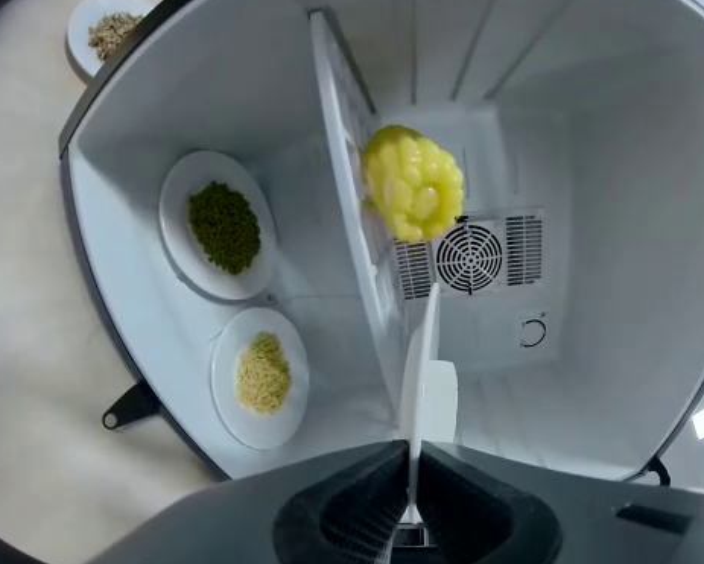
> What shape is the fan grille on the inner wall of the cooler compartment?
The fan grille is round.
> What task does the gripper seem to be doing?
Placing or removing a white plate
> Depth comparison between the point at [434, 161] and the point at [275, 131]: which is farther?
The point at [275, 131] is further away.
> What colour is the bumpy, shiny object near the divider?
Yellow
